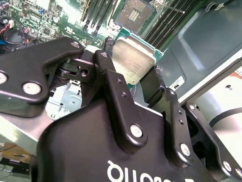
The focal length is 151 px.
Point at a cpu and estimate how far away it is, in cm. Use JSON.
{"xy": [133, 56], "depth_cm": 14.3}
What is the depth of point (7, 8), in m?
0.267
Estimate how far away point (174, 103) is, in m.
0.109
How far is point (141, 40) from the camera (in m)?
0.139
